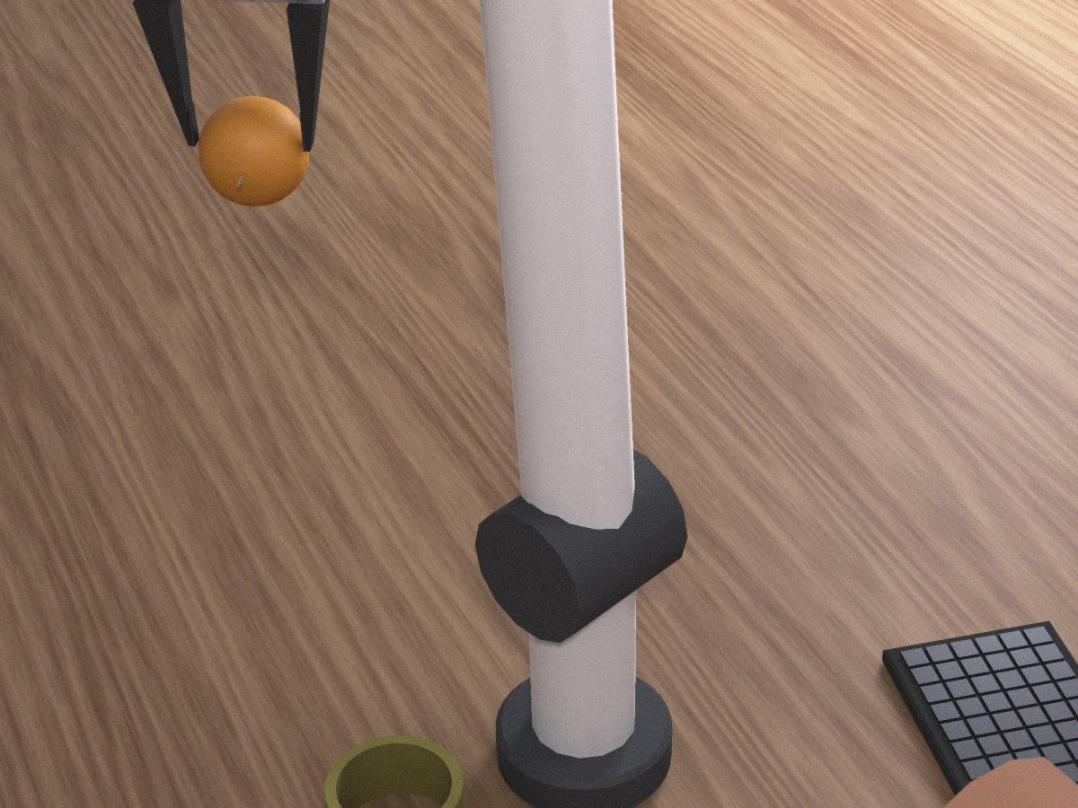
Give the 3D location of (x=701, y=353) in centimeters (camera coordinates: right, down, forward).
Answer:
(14.6, -4.6, 179.8)

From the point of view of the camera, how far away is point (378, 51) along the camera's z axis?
2317 mm

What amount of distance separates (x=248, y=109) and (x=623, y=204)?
0.735 m

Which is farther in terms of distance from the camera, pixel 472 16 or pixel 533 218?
pixel 472 16

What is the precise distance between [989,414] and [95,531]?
755 mm

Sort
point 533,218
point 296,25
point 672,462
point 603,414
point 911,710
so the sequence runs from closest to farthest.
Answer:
point 533,218, point 603,414, point 296,25, point 911,710, point 672,462

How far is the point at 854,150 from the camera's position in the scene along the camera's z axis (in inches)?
82.64

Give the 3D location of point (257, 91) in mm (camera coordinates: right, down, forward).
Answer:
(-315, -351, 2242)

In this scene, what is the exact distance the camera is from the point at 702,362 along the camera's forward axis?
178.6cm

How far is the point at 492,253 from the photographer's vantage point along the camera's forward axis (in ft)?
6.383

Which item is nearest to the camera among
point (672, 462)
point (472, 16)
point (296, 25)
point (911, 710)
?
point (296, 25)

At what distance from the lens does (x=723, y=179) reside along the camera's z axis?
205.5 cm

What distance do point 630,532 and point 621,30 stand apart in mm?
1220

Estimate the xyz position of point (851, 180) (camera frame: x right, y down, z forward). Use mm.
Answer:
(319, -228, 2047)

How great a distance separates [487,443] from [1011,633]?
0.472 meters

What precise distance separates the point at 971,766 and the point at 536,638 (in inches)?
12.31

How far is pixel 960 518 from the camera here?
1.599 metres

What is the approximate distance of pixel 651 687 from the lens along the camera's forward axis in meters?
1.402

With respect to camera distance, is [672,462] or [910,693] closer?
[910,693]

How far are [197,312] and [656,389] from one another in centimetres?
44.4

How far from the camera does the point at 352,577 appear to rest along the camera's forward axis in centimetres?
155.6

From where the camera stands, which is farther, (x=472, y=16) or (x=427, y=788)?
(x=472, y=16)

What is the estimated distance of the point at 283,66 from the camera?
229.0 centimetres
